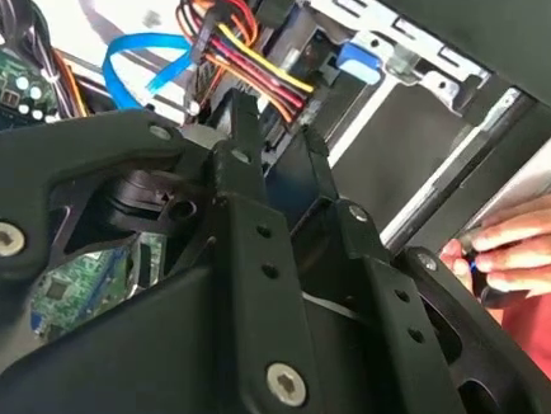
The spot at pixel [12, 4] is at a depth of 0.188 meters.
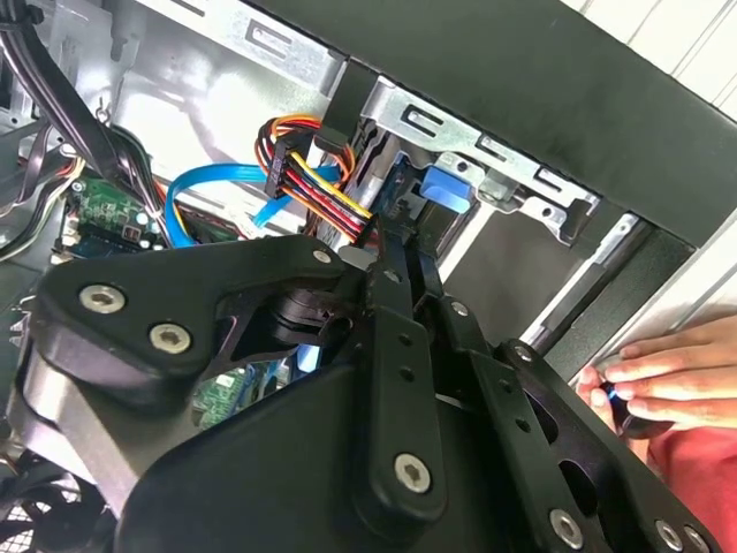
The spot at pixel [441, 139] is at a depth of 0.135 meters.
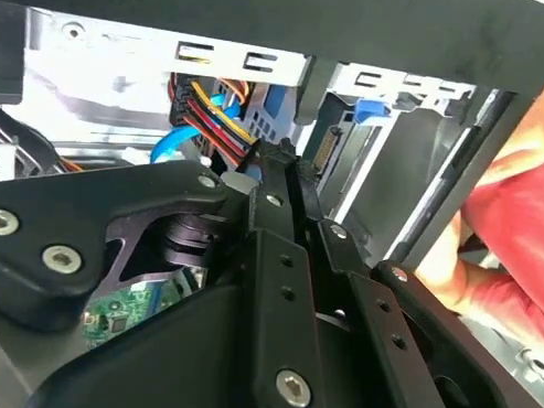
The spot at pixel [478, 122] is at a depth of 0.215 meters.
